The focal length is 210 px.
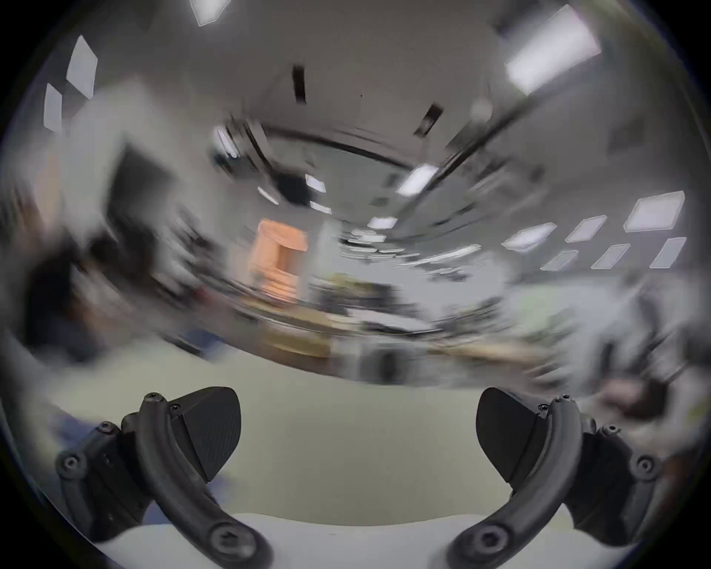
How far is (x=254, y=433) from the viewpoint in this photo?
19.28 inches

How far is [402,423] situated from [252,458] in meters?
0.627

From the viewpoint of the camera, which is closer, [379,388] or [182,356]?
[182,356]

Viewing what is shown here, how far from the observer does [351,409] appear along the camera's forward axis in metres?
0.815

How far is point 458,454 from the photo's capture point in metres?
0.565

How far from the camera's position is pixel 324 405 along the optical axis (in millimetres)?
791

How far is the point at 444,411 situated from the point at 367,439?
538mm

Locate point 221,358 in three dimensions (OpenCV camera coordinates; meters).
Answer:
(-0.630, 0.344, 0.826)

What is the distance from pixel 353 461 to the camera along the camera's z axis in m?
0.499

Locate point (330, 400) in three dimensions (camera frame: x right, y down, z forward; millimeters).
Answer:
(-113, 514, 847)

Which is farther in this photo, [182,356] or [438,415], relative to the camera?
[438,415]

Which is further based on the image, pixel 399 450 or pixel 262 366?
pixel 262 366

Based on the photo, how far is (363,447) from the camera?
579 millimetres

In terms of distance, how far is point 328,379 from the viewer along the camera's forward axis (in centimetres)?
105.5

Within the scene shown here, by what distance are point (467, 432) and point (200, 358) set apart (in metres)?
1.247

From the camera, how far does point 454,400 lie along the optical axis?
1.089 metres

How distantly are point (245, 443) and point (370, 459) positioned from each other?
386 millimetres

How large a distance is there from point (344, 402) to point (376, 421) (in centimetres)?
17.8

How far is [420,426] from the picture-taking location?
0.759m

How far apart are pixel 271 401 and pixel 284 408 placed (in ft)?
0.183

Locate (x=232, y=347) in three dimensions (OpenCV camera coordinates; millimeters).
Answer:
(-662, 336, 982)

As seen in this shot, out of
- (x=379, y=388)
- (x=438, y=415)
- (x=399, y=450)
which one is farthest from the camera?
(x=379, y=388)

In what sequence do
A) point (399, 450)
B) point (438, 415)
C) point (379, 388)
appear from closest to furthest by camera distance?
point (399, 450) → point (438, 415) → point (379, 388)
